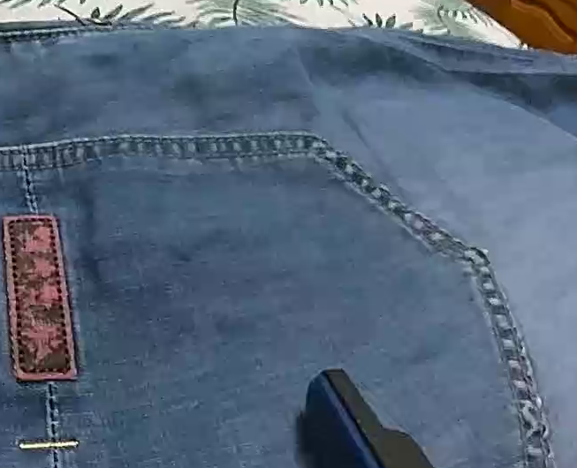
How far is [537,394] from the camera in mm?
128

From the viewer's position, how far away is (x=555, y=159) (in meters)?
0.238

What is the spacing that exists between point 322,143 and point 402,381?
0.091 metres

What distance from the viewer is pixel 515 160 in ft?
0.738

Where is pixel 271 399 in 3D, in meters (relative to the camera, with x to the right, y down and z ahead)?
(-0.003, 0.035, 0.113)

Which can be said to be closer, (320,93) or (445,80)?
(320,93)

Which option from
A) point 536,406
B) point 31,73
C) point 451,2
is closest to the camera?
point 536,406

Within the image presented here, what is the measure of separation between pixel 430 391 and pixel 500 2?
4.839 feet

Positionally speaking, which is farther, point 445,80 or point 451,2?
point 451,2

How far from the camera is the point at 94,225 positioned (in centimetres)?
13.2

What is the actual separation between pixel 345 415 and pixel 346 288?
0.047 m

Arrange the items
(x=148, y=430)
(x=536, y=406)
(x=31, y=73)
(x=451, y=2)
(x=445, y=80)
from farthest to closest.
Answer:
(x=451, y=2), (x=445, y=80), (x=31, y=73), (x=536, y=406), (x=148, y=430)

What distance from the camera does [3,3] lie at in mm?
255

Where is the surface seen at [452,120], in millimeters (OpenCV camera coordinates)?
(75, -49, 231)

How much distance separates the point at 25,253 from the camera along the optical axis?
0.118 metres

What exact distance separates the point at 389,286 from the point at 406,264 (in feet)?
0.040

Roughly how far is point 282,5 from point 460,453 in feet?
0.983

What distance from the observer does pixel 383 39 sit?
24.1 centimetres

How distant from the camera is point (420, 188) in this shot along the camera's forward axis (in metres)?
0.185

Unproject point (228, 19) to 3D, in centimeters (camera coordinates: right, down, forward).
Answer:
(-2.9, -12.2, 29.6)

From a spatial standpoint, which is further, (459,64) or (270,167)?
(459,64)

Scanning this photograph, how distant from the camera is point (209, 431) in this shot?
10.4 centimetres

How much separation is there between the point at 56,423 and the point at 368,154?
0.136 m
